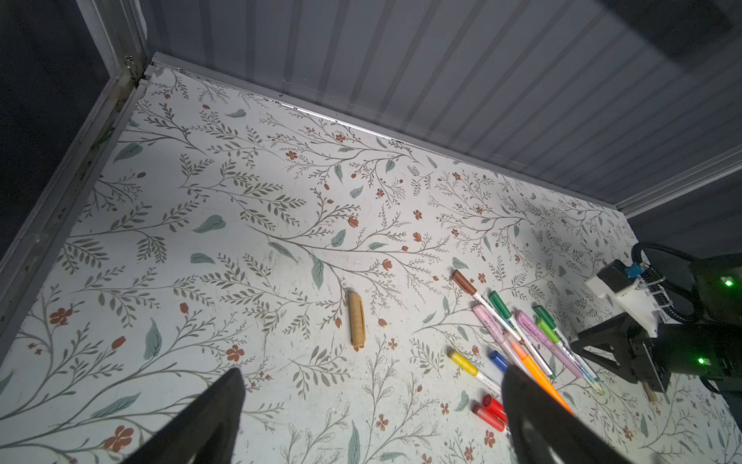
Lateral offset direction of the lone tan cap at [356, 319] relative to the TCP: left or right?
Left, no doubt.

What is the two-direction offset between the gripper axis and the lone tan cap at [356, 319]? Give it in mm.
It's 15 mm left and 134 mm down in the gripper's frame.

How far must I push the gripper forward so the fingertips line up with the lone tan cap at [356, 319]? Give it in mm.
Approximately 168 mm.

